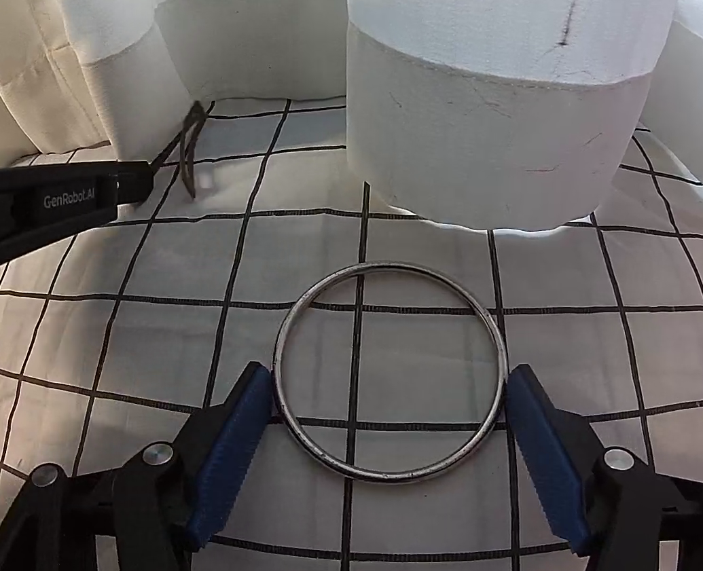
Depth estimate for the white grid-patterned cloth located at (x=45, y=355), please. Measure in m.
0.139m.

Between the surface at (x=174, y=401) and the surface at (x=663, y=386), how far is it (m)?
0.168m.

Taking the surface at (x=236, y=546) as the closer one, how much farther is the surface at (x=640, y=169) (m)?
0.067m.

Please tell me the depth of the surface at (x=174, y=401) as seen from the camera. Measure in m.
0.127m.

